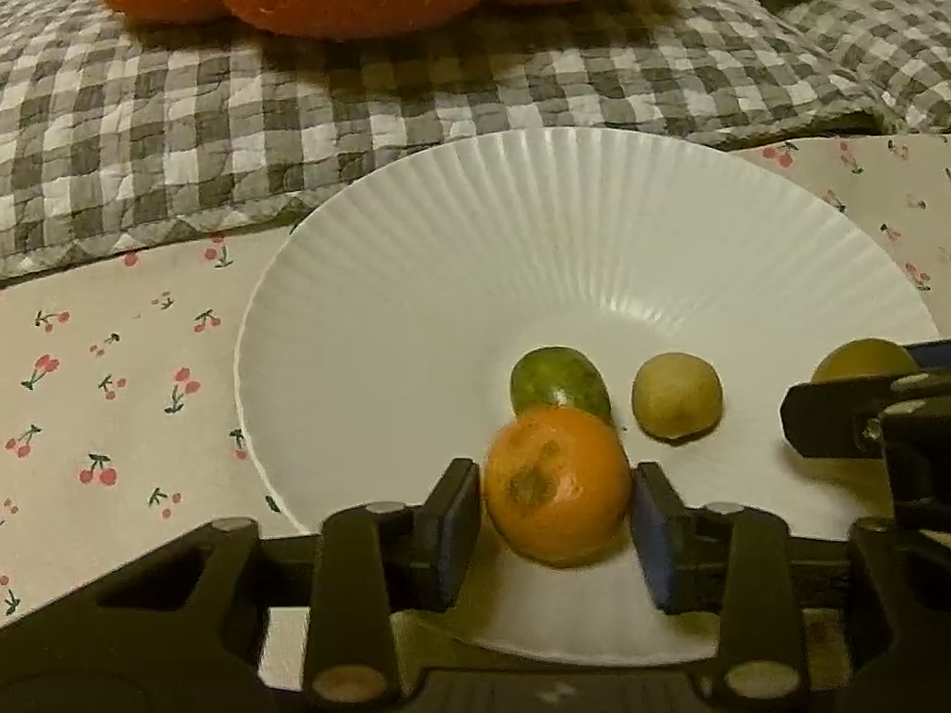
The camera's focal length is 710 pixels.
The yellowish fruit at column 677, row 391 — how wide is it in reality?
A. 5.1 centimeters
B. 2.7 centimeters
B
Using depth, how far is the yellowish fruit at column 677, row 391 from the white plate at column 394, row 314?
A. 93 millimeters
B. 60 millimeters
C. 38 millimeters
A
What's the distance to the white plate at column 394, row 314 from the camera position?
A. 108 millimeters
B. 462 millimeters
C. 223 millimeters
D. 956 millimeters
C
